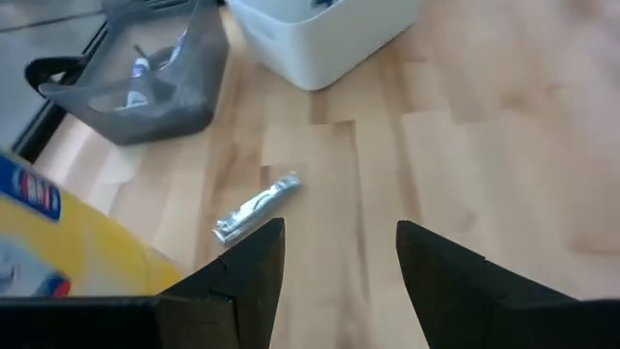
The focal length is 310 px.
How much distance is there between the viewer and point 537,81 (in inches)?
13.11

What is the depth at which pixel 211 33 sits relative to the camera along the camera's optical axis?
394 millimetres

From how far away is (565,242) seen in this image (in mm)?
231

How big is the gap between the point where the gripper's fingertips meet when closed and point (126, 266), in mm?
134

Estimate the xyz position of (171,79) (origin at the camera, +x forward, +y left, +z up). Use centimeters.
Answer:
(30.9, 13.9, 9.6)

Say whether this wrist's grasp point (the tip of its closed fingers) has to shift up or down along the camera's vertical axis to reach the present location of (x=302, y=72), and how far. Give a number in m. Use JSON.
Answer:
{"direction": "up", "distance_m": 0.133}

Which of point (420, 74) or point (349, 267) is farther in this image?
point (420, 74)

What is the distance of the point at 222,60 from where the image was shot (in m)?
0.43

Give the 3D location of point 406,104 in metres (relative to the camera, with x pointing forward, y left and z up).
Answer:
(0.348, -0.104, 0.081)

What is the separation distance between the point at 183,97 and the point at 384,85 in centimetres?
22.6

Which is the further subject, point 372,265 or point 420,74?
point 420,74

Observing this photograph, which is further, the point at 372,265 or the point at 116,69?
the point at 116,69

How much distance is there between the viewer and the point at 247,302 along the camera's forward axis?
65mm

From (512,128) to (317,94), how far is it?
0.21 m

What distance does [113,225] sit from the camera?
0.18 meters

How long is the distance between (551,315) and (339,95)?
34.9cm

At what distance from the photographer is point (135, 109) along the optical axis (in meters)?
0.32

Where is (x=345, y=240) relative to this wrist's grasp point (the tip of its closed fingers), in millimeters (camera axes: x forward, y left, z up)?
(152, -17, -34)

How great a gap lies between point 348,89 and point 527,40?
227 millimetres

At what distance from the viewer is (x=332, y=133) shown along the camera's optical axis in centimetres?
34.1

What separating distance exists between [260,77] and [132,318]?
16.67 inches

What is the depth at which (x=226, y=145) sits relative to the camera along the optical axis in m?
0.36

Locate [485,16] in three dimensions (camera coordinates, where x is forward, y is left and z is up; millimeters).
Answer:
(424, -236, 219)

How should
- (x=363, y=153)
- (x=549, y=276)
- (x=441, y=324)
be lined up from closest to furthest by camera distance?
(x=441, y=324), (x=549, y=276), (x=363, y=153)

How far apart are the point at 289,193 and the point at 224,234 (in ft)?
0.23

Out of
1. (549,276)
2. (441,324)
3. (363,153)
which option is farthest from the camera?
(363,153)

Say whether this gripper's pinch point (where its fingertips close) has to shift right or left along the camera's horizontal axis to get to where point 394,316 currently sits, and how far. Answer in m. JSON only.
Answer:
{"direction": "right", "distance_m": 0.048}
